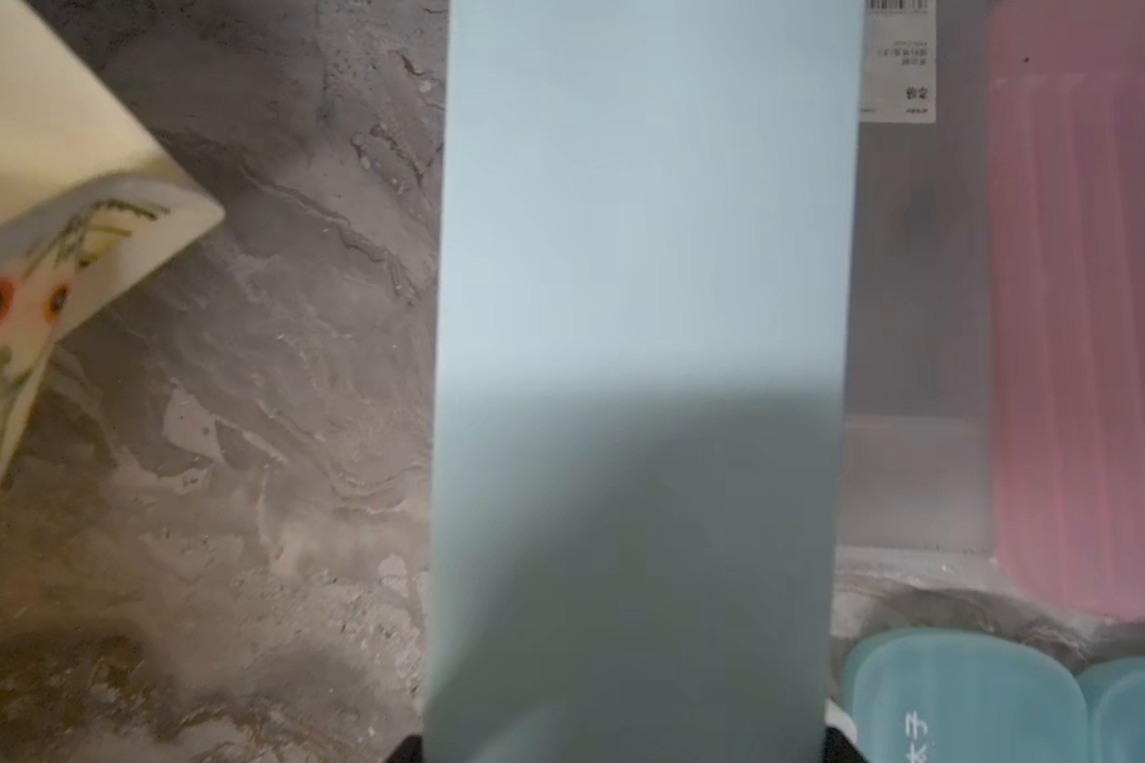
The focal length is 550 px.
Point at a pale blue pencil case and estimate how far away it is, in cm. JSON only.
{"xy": [643, 308], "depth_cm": 6.8}
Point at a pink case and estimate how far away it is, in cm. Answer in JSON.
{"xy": [1113, 308], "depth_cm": 19.9}
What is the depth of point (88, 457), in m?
0.236
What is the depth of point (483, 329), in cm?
6.8
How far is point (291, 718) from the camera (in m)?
0.216
